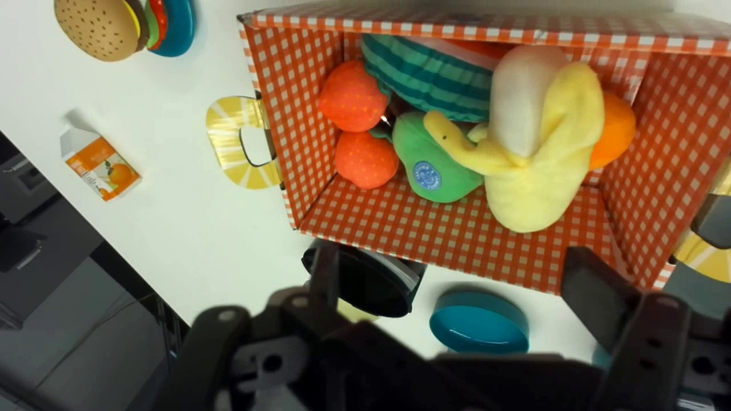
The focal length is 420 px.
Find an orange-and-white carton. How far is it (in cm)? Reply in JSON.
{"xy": [103, 164], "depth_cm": 53.8}
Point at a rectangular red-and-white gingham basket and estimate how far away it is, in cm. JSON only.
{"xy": [297, 108], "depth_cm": 30.8}
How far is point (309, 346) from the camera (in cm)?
10.1
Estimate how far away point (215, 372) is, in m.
0.089
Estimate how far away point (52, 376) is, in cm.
233.9
